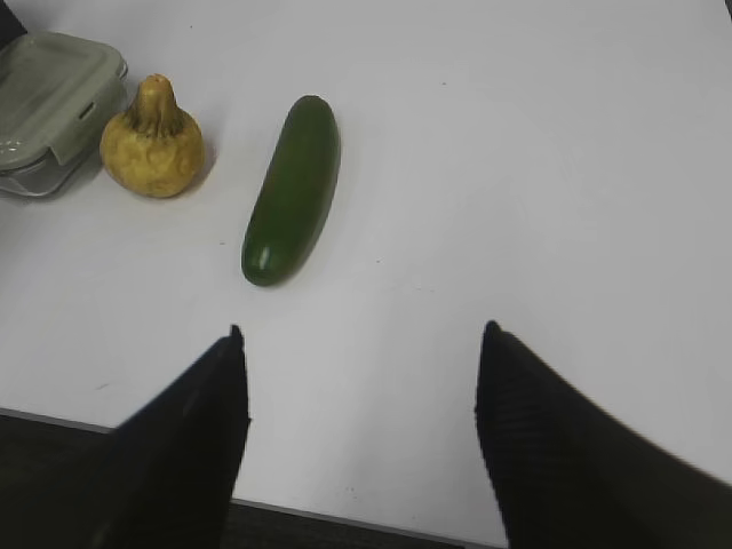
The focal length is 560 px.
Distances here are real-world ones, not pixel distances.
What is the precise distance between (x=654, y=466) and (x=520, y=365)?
0.101 feet

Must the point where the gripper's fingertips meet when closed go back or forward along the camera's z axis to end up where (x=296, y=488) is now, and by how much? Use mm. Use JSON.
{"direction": "forward", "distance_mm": 193}

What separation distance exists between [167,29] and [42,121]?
21.3cm

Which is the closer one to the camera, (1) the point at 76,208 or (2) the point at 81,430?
(2) the point at 81,430

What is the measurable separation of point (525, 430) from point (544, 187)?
14.91 inches

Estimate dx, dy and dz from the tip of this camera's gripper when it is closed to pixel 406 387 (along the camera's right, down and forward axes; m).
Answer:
(0.025, 0.057, 0.227)

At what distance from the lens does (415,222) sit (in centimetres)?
42.3

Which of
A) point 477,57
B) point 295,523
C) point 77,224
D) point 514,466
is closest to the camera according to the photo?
point 514,466

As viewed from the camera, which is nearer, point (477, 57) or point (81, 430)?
point (81, 430)

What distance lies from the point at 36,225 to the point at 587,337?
1.307ft

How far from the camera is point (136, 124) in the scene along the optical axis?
1.272ft

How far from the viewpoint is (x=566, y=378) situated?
0.353 metres

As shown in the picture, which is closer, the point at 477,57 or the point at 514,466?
the point at 514,466

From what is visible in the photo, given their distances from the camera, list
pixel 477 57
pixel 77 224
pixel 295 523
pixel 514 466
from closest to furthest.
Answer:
pixel 514 466 → pixel 295 523 → pixel 77 224 → pixel 477 57

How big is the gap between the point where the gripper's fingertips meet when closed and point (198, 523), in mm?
45

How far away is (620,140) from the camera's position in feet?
1.557

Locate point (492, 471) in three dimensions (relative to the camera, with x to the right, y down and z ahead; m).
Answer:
(0.025, 0.043, 0.112)

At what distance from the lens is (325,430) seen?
33.2 centimetres

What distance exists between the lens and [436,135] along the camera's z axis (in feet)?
1.563

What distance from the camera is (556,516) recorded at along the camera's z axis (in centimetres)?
8.0

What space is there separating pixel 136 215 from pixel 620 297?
354 mm

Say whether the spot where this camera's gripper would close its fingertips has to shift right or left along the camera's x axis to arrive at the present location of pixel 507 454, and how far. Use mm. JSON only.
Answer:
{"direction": "right", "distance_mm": 26}

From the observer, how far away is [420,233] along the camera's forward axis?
41.7 centimetres

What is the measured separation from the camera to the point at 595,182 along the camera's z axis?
447mm

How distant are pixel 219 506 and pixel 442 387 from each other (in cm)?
26.2

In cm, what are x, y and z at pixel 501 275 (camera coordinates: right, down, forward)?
(9.4, 1.5, 39.6)

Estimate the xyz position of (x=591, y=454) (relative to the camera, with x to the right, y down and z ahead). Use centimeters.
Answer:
(2.9, 2.6, 7.5)
